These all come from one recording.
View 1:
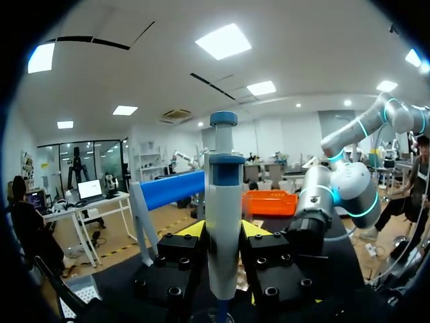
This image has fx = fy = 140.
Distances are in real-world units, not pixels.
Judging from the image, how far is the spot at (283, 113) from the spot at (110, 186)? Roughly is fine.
542 centimetres
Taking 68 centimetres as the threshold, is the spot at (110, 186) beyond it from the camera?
yes
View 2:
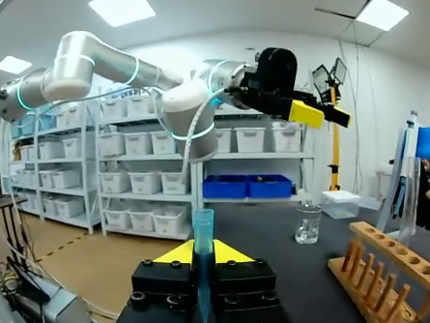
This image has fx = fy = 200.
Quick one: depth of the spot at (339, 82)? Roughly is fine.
161 centimetres
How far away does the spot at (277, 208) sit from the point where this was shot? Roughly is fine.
73 centimetres
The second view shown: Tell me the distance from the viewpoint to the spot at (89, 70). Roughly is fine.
42 centimetres
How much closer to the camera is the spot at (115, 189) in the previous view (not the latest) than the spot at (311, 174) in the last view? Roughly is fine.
75 centimetres
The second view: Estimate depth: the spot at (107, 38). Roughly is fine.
222 centimetres
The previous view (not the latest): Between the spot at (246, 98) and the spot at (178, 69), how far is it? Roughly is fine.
222 centimetres
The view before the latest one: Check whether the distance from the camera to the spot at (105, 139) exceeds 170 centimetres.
yes
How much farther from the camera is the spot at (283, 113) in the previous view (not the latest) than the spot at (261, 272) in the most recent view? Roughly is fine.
456 centimetres
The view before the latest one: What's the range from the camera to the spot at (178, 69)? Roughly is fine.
191 centimetres
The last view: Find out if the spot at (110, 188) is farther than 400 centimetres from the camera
no
